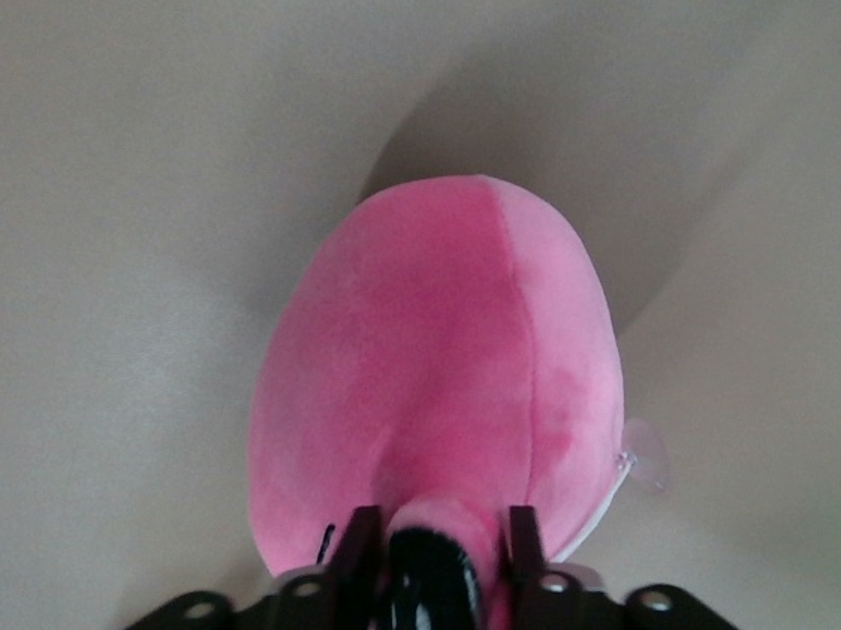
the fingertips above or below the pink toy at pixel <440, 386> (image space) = Below.
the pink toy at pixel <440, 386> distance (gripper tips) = 0.044m.
